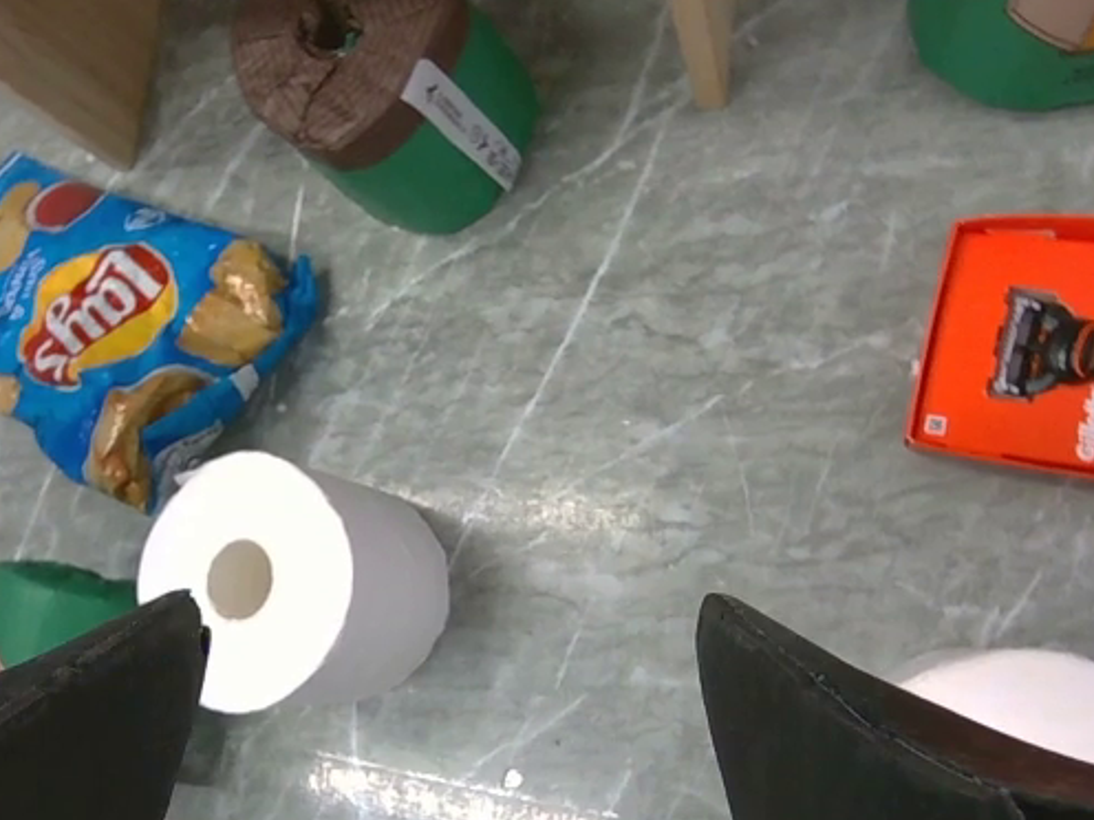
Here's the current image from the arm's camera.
**If the arm swaps the places of the white paper towel roll at pixel (312,569) and the green roll at pixel (1017,45), which way does the white paper towel roll at pixel (312,569) travel in the image, left or right? Answer in JSON.**
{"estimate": "right"}

**If the white paper towel roll at pixel (312,569) is pushed straight away from the green roll at pixel (1017,45), which way does the white paper towel roll at pixel (312,569) slide in the image, right or left? Answer in JSON.**
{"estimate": "left"}

**Would the green roll at pixel (1017,45) have a smaller row number than the white paper towel roll at pixel (312,569) in an image array where row 0 is the top? Answer in JSON.**
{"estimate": "yes"}

